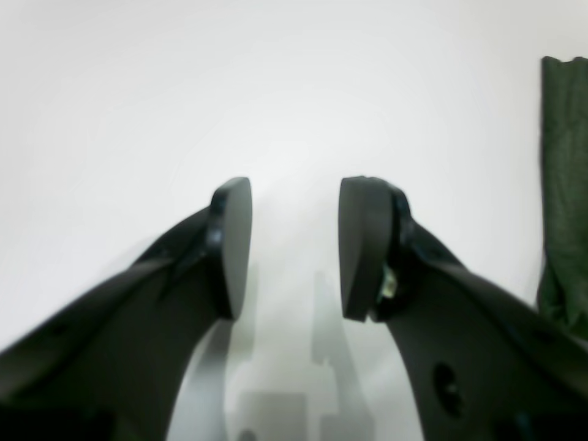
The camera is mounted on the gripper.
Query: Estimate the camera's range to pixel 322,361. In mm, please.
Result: 169 millimeters
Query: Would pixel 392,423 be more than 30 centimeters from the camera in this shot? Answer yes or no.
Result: No
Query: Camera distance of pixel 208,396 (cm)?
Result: 14.8 centimeters
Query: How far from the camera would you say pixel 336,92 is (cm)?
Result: 19.8 centimeters
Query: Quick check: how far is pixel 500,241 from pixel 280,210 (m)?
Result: 0.162 meters
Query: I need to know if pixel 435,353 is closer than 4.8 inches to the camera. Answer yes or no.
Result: Yes
